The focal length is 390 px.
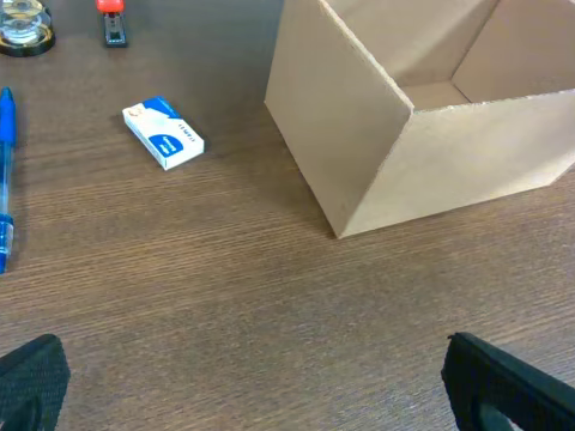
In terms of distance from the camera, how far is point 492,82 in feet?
1.11

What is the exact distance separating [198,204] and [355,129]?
0.346ft

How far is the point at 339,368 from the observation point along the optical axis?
20.4 centimetres

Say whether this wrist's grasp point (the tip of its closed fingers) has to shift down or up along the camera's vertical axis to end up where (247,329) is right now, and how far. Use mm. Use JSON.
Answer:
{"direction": "down", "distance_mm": 26}

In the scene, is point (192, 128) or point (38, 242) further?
point (192, 128)

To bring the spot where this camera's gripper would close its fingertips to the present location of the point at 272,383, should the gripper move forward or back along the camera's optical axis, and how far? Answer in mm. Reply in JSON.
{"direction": "forward", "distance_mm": 97}

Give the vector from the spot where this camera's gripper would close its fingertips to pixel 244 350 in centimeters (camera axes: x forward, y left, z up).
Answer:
(10.3, 1.4, -3.5)

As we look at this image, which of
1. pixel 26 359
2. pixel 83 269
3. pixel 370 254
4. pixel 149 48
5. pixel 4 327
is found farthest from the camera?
pixel 149 48

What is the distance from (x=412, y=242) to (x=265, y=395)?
0.14 meters

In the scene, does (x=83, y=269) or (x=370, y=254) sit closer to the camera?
(x=83, y=269)

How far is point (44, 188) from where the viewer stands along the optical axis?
22.5cm

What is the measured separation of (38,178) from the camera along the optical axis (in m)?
0.23

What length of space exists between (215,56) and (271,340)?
245mm

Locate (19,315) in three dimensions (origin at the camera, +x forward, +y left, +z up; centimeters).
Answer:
(18.3, 13.3, -5.0)

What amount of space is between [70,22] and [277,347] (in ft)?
1.05

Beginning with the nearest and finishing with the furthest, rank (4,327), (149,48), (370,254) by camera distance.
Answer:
(4,327) → (370,254) → (149,48)

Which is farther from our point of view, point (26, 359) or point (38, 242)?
point (38, 242)

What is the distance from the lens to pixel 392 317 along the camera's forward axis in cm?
22.6

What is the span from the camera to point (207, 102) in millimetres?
297

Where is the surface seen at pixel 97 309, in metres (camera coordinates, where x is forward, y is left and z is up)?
(0.193, 0.098, -0.048)

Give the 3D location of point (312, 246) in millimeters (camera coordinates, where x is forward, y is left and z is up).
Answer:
(242, -15, -19)

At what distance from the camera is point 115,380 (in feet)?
0.58

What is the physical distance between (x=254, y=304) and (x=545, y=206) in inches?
9.44

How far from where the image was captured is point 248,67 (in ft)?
1.09

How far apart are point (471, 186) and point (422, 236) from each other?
0.04 meters

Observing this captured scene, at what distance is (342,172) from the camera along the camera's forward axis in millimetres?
226

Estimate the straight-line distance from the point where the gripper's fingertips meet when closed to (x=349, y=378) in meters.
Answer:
0.12
